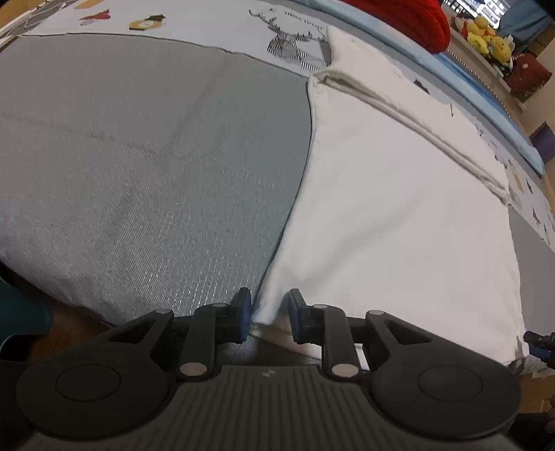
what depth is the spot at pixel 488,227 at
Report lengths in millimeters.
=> 317mm.
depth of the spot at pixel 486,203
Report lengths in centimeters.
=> 34.0cm.
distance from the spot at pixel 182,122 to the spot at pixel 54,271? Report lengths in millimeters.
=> 177mm.
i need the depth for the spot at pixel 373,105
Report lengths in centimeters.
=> 33.2cm.
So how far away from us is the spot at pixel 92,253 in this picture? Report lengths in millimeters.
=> 161mm.
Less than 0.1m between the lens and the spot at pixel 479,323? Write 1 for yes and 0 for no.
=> 0
